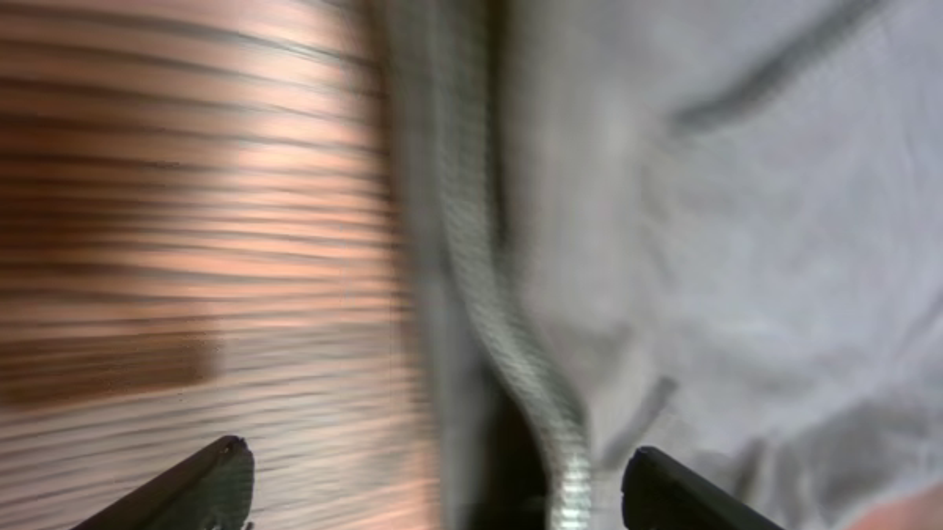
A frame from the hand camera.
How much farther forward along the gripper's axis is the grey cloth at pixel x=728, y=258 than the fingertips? 9.1 cm
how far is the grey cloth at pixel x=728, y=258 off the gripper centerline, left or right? 9.9 cm to the right
